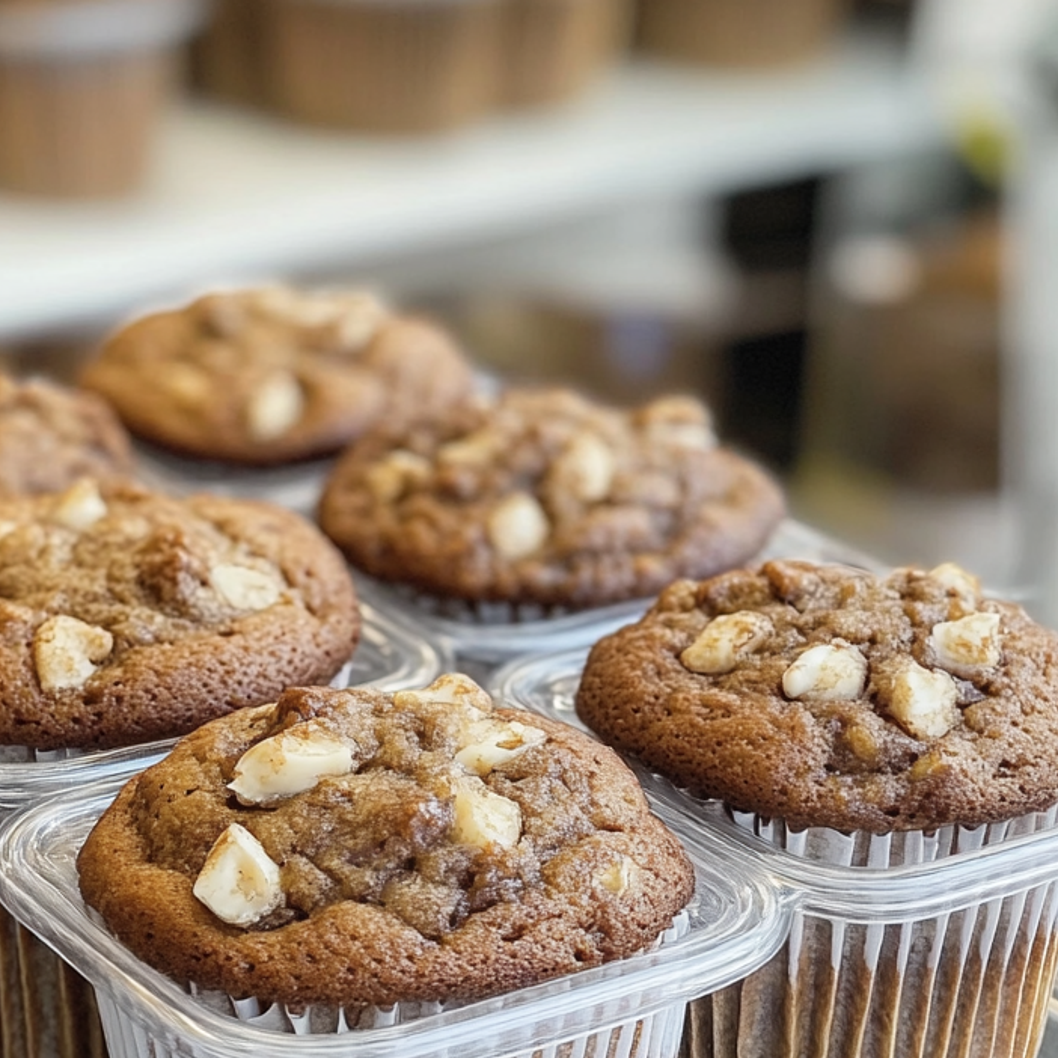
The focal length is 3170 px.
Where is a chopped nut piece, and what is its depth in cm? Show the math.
Pixel: (290, 764)
Endpoints: (228, 785), (350, 743)
Apparent size = sqrt((350 - 228)^2 + (785 - 743)^2) = 129 px
Real size ≈ 1.5 cm
Distance = focal length * real size / apparent size = 3170 * 1.5 / 129 = 36.9 cm
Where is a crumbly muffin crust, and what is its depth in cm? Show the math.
Pixel: (382, 852)
Endpoints: (80, 856), (681, 852)
Apparent size = sqrt((681 - 80)^2 + (856 - 852)^2) = 601 px
Real size ≈ 7.0 cm
Distance = focal length * real size / apparent size = 3170 * 7.0 / 601 = 36.9 cm
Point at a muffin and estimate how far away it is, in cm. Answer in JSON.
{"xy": [369, 942], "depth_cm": 35.7}
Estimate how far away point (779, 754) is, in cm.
38.9
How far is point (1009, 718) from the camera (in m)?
0.393
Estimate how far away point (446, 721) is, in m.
0.386
